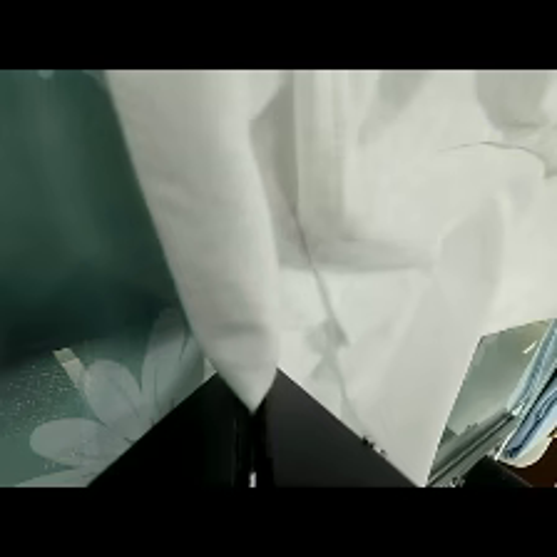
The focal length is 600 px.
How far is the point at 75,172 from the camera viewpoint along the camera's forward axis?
0.408 feet

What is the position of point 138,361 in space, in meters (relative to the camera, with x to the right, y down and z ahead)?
(-0.034, 0.021, 0.169)

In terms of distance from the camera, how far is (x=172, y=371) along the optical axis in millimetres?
184

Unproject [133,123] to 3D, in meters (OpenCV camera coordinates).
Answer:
(-0.027, -0.036, 0.129)

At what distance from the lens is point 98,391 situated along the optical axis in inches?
6.43

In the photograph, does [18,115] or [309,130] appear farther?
[309,130]

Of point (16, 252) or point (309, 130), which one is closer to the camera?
point (16, 252)

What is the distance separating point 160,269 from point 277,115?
0.169ft

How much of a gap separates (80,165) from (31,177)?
0.036ft

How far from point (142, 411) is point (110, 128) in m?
0.092

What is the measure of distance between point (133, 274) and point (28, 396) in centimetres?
3.9

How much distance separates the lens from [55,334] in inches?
5.59

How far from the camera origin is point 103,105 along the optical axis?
0.398 ft

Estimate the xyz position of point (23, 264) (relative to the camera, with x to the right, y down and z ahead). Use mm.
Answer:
(-50, -5, 126)

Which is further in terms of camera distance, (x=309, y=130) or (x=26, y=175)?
(x=309, y=130)

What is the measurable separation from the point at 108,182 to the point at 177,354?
67 millimetres

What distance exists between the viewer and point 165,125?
0.135 m

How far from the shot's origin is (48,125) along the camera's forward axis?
0.115 m

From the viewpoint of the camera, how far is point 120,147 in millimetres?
129

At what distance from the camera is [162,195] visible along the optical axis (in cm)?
14.3

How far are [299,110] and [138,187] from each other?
0.177 feet
